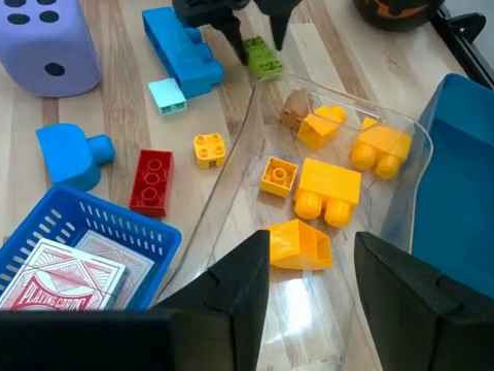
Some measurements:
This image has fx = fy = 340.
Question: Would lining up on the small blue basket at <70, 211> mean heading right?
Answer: no

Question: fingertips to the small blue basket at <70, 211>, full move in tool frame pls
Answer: left by 0.192 m / down by 0.062 m / forward by 0.163 m

